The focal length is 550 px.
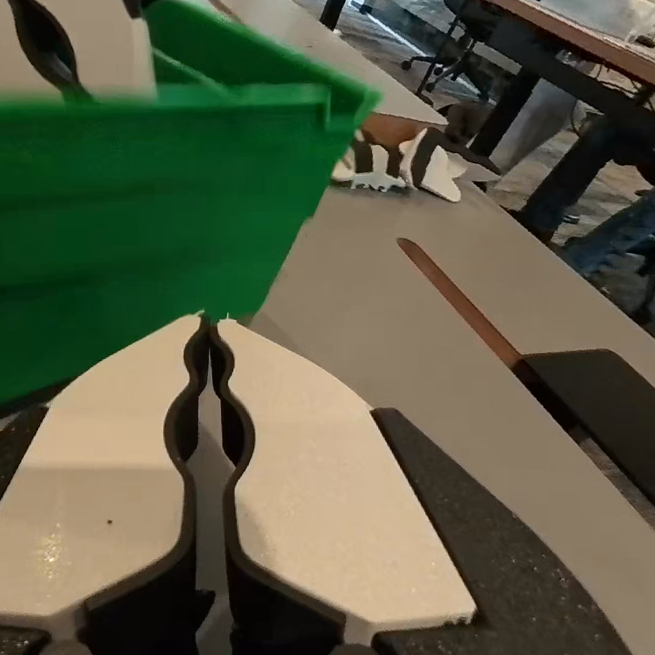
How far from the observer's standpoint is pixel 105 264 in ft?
0.48

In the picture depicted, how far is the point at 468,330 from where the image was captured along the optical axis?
36.2cm

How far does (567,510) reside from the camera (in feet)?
0.90

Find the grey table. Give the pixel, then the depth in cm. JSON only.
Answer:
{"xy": [370, 277], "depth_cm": 36.3}

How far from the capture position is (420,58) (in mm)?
4506

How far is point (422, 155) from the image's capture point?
1.652 feet

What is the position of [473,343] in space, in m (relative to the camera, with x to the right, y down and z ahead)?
(0.081, 0.011, 0.353)

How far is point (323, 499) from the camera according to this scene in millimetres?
78

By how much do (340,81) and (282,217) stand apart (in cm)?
4.8

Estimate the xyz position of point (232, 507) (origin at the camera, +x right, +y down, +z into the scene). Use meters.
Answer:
(-0.014, 0.025, 0.074)

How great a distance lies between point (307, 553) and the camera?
0.227 ft

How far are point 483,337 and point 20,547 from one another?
33.0cm

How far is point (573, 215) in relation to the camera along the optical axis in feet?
10.48
